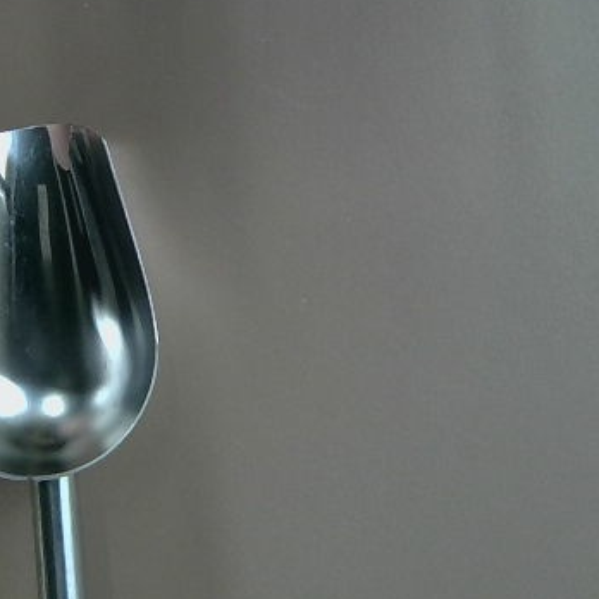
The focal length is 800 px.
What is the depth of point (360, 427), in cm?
34.4
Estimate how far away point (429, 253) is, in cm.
34.0
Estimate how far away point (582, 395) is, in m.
0.34
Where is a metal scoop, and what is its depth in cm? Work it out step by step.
Location: (38, 331)
Endpoints: (38, 128), (38, 563)
Span in pixels = 563 - 128 = 435 px
Real span ~ 18.4 cm
Depth = focal length * real span / span in pixels = 800 * 18.4 / 435 = 33.8 cm
